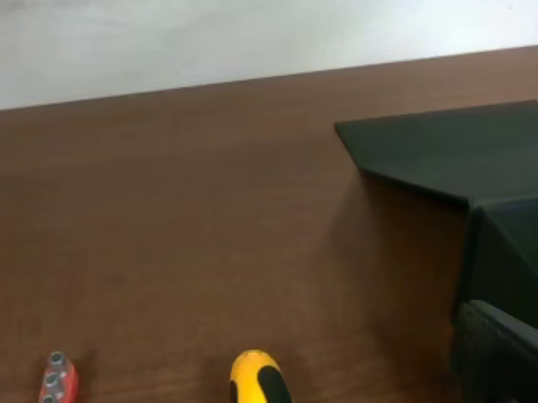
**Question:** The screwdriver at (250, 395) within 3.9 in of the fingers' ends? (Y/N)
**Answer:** N

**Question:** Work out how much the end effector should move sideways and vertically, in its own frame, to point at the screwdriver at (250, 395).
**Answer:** right by 0.8 in and down by 5.4 in

